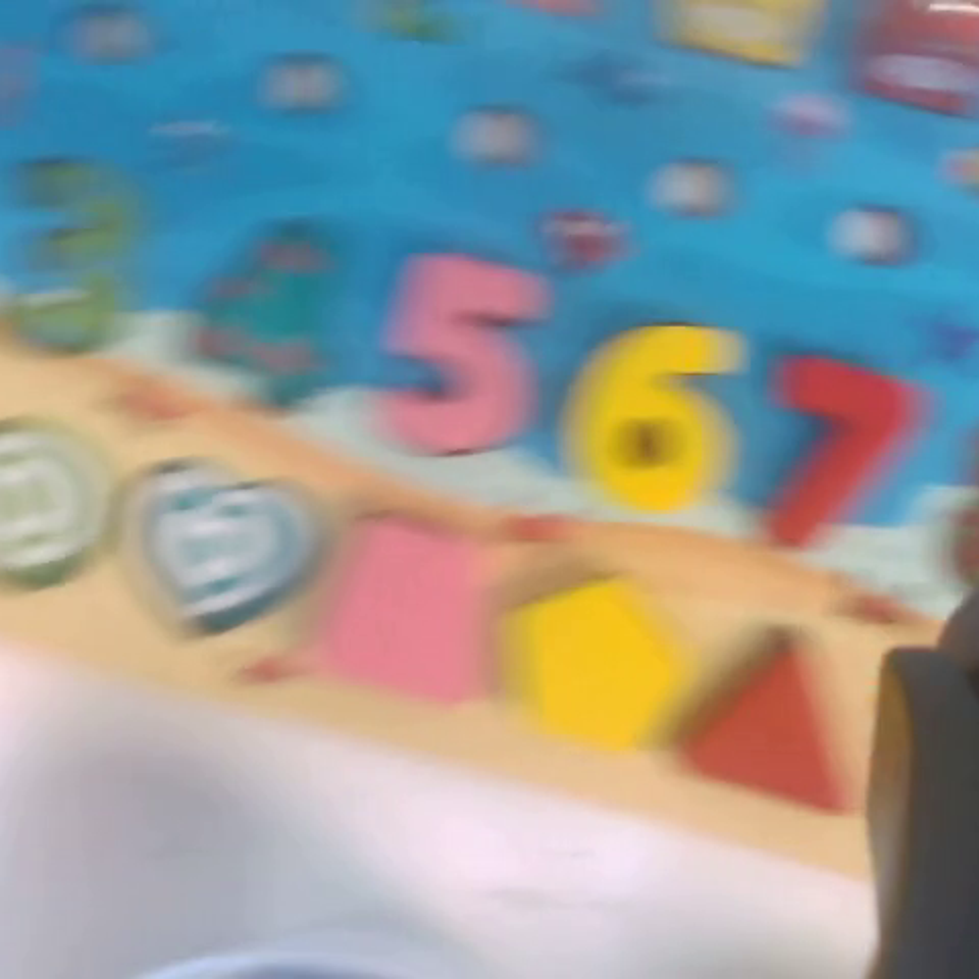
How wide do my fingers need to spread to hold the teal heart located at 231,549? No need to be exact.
The width across the teal heart located at 231,549 works out to 4cm.
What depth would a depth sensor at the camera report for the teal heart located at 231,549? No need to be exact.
The camera sees the teal heart located at 231,549 at a depth of 26cm.
